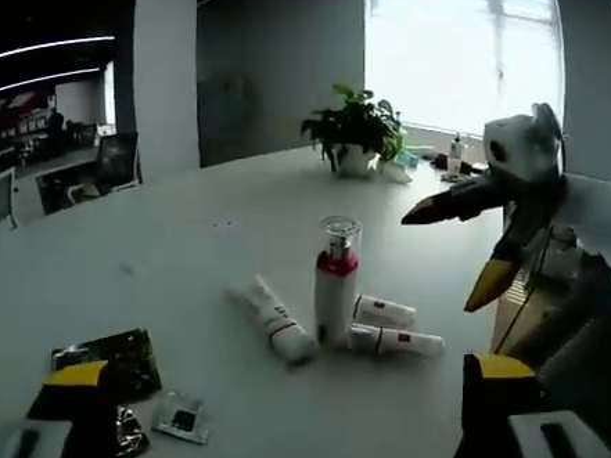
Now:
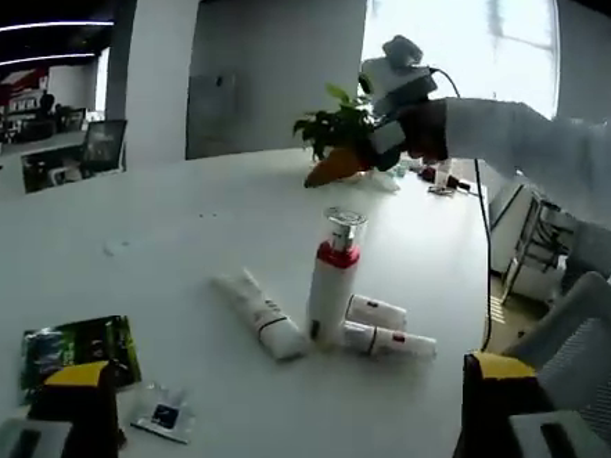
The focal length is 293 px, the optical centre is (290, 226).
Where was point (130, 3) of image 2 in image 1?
[128, 16]
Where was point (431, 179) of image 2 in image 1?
[444, 166]
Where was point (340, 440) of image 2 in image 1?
[345, 439]
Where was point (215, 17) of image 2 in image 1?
[215, 21]
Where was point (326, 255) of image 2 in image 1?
[325, 265]
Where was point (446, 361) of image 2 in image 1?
[454, 357]
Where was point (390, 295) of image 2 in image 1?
[399, 293]
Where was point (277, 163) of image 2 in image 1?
[287, 165]
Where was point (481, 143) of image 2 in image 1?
moved
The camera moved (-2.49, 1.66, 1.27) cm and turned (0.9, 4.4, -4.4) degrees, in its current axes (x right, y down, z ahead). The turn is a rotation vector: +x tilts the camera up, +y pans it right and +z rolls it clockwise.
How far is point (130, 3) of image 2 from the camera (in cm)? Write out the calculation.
Match in image 1: (128, 16)
Lens distortion: too large to triangulate
Depth ≈ 197.5 cm
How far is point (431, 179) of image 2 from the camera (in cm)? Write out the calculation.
Match in image 1: (444, 166)
Lens distortion: too large to triangulate
Depth ≈ 138.2 cm
